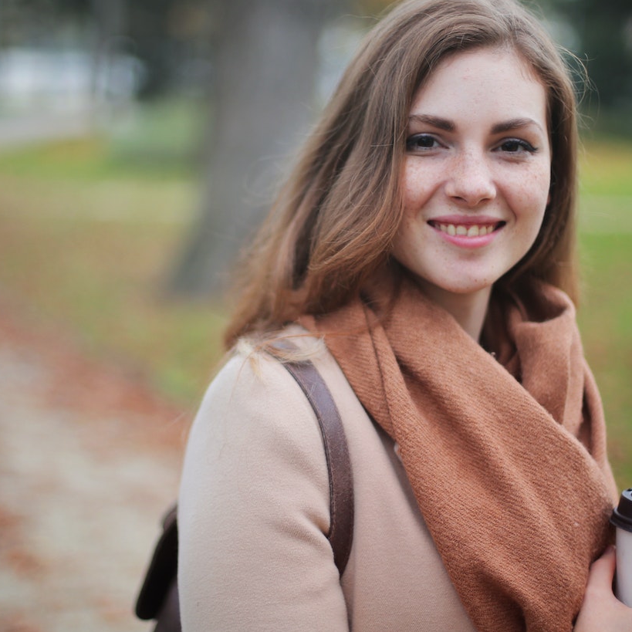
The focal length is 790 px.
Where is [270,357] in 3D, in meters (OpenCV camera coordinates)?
(-0.10, 0.09, 1.75)

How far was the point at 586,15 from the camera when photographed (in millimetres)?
27586

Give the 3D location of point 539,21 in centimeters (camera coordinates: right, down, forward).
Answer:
(60, -79, 211)

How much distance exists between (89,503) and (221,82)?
5821 millimetres

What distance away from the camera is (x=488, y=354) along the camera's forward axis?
188cm

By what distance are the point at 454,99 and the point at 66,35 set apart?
68.9 metres

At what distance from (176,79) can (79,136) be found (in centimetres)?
886

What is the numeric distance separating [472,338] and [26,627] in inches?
102

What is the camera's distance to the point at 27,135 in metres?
29.4

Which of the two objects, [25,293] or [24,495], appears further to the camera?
[25,293]

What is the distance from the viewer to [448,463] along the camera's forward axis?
170cm

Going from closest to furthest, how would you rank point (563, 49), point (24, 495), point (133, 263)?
1. point (563, 49)
2. point (24, 495)
3. point (133, 263)

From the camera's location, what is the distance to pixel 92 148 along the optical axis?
25.9m

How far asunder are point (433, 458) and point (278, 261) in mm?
693

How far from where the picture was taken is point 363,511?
164 centimetres

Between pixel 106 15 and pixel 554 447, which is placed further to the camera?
pixel 106 15

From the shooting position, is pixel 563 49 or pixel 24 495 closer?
pixel 563 49

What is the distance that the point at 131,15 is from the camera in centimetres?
3521

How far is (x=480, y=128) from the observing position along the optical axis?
1826mm

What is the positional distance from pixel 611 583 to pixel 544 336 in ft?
2.15

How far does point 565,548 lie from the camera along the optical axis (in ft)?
5.46

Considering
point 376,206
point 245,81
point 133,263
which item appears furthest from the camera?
point 133,263

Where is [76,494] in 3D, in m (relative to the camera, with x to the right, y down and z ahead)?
(-1.42, 1.06, 4.73)
